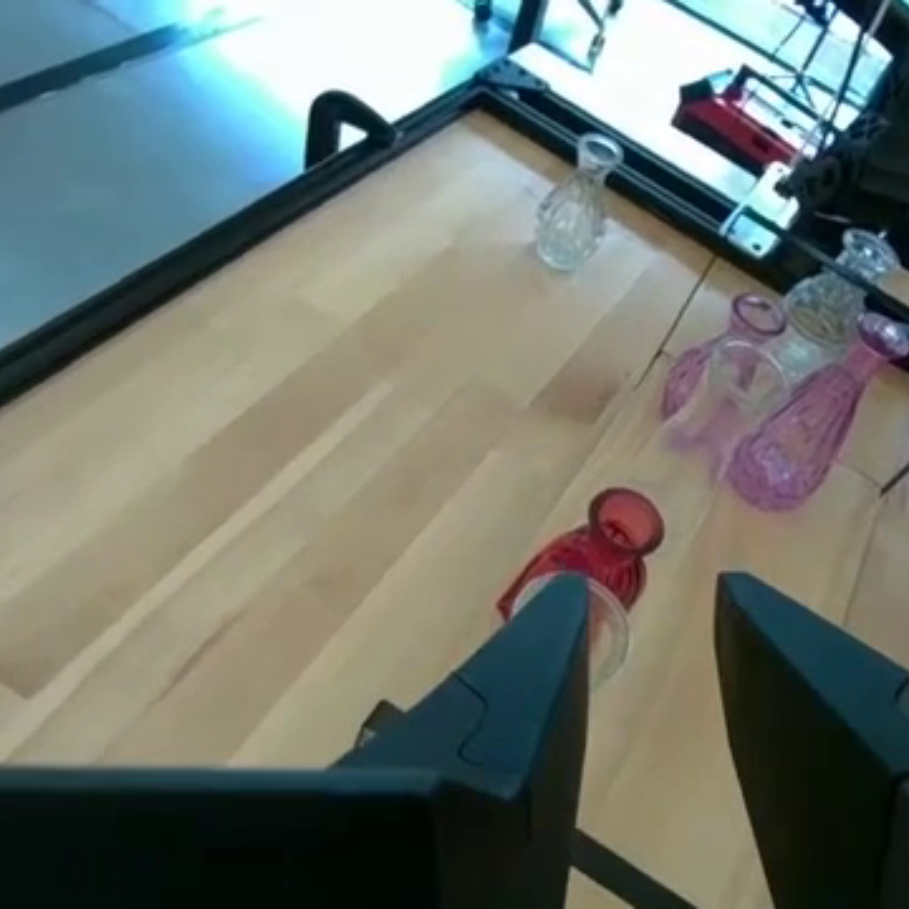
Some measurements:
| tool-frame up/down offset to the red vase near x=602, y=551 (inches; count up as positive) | -5 |
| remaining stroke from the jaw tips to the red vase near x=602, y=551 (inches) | 10 |
